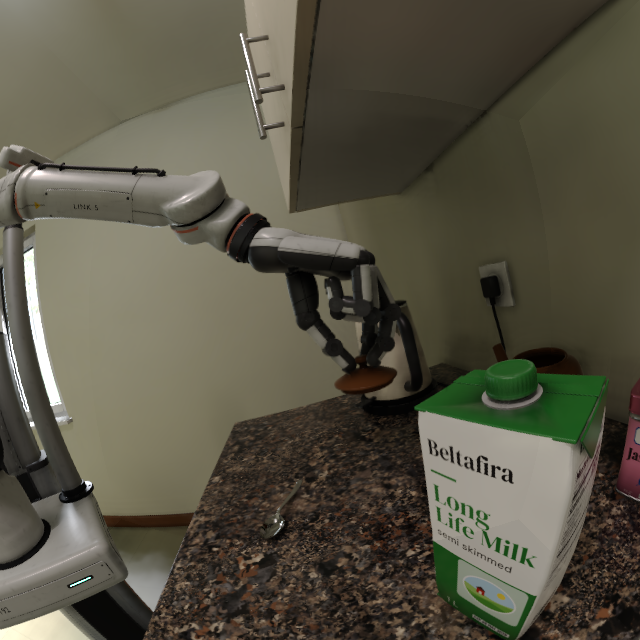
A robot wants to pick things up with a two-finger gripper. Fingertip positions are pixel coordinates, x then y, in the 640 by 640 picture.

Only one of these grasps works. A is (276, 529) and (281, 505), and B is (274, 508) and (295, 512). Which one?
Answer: B

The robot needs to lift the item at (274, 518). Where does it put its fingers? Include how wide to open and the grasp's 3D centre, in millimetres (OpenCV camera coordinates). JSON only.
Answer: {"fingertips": [[262, 517], [297, 516]], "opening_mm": 50, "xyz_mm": [-53, 258, 323]}

